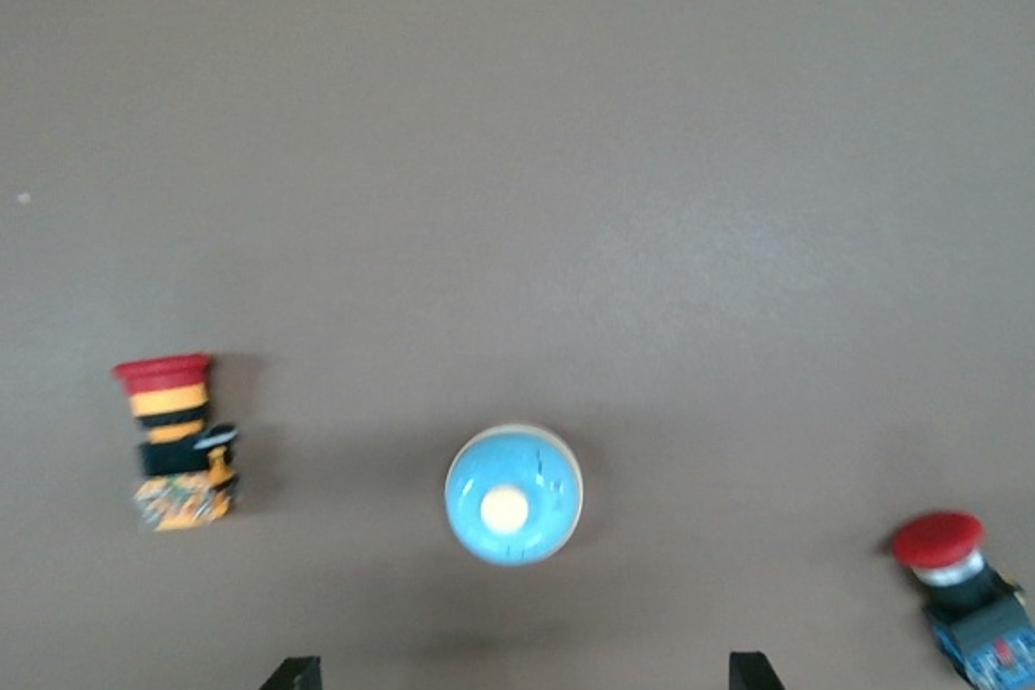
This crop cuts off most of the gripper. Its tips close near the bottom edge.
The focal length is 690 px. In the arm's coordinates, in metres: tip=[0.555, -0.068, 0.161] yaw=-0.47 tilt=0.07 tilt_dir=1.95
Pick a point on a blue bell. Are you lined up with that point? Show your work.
Blue bell: pixel (512, 497)
Going straight down, the gripper lands at: (558, 531)
Error right in the picture ≈ -0.020 m
Error up in the picture ≈ 0.016 m
Picture right, in the arm's axes = (cos(yaw), sin(yaw)) = (cos(-0.47), sin(-0.47)) = (0.892, -0.453)
Picture up, in the arm's axes = (-sin(yaw), cos(yaw)) = (0.453, 0.892)
Move = error right × picture right + error up × picture up = -0.020 × (0.892, -0.453) + 0.016 × (0.453, 0.892) = (-0.011, 0.023) m
Goal = tip + move = (0.555, -0.068) + (-0.011, 0.023) = (0.544, -0.045) m
Length of the move = √((-0.011)² + 0.023²) = 0.025 m
Lined up (within 0.02 m)? 0.025 ≥ 0.02, so no
